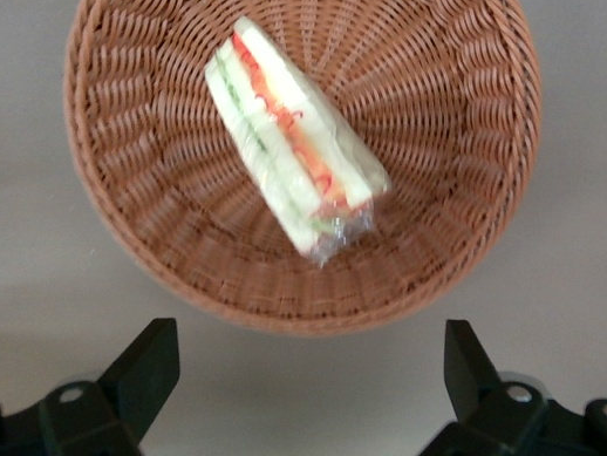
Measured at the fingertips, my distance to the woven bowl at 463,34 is 21 cm.
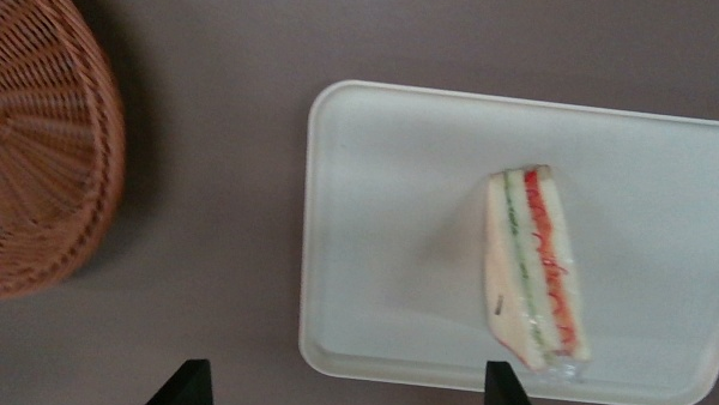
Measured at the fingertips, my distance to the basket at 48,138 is 34 cm.
